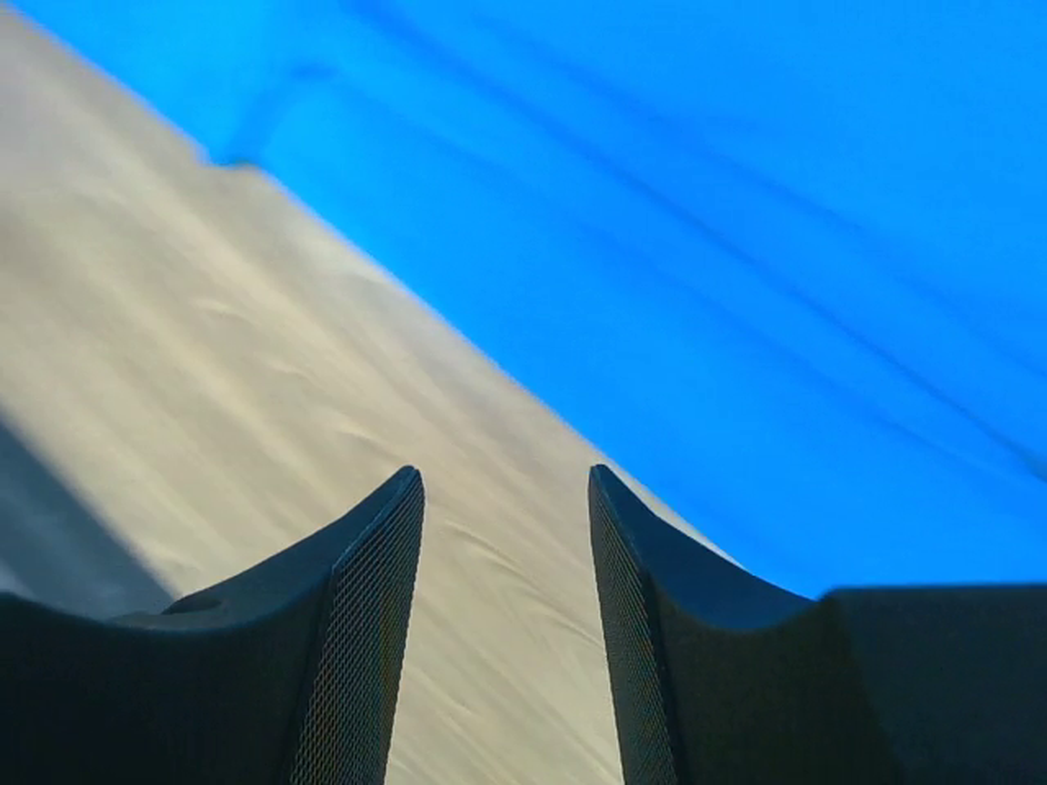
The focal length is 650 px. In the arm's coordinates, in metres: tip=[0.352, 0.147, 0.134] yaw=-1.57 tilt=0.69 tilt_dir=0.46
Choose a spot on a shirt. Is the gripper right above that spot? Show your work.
Shirt: pixel (736, 246)
Going straight down, the gripper lands at: (618, 372)
Error right in the picture ~ 0.042 m
Error up in the picture ~ 0.048 m
Picture right, in the arm's axes = (cos(yaw), sin(yaw)) = (cos(-1.57), sin(-1.57)) = (0.001, -1.000)
Picture up, in the arm's axes = (-sin(yaw), cos(yaw)) = (1.000, 0.001)
Move = error right * picture right + error up * picture up = 0.042 * (0.001, -1.000) + 0.048 * (1.000, 0.001) = (0.048, -0.042) m
Goal = tip + move = (0.352, 0.147) + (0.048, -0.042) = (0.400, 0.105) m
Length of the move = sqrt(0.048**2 + (-0.042)**2) = 0.064 m
Lined up (within 0.02 m)? 0.064 >= 0.02, so no
